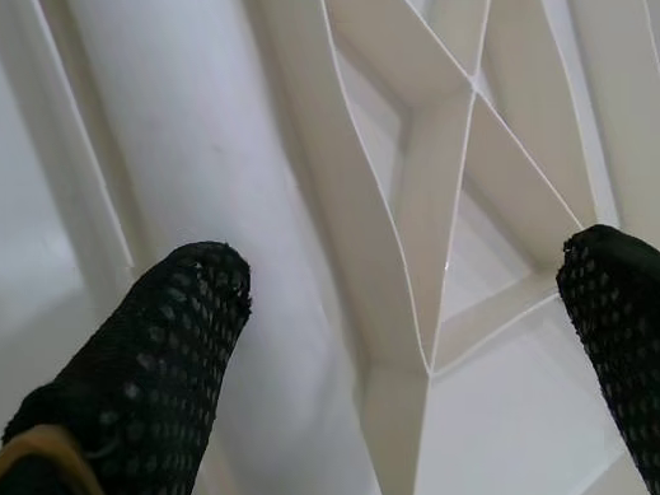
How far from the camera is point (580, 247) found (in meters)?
0.09

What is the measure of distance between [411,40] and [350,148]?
0.04 metres

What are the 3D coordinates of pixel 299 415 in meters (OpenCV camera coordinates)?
(-0.006, 0.034, 0.106)

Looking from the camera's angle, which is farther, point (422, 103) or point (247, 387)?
point (422, 103)

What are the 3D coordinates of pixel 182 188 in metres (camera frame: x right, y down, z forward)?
(-0.028, -0.011, 0.102)

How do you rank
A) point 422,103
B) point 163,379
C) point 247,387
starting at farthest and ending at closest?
point 422,103 → point 247,387 → point 163,379

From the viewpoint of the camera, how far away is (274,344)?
0.11 m

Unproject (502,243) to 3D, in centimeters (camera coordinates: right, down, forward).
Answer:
(5.7, -0.1, 16.6)

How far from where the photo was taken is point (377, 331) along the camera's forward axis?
0.401 ft

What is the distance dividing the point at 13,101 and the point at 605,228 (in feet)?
0.37

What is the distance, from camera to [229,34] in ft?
0.36

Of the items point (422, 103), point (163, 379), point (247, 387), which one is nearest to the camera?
point (163, 379)

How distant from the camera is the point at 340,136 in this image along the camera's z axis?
0.359 ft

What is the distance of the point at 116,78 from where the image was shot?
100 millimetres

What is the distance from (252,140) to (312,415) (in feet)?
0.19

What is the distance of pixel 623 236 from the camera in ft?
0.28

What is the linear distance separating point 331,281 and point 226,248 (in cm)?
3.7

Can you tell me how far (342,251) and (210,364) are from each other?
0.164 feet

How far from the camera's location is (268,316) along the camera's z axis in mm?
106

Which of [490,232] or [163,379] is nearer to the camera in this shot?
[163,379]

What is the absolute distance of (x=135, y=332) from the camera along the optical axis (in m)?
0.07

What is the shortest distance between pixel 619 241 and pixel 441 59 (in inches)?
2.80
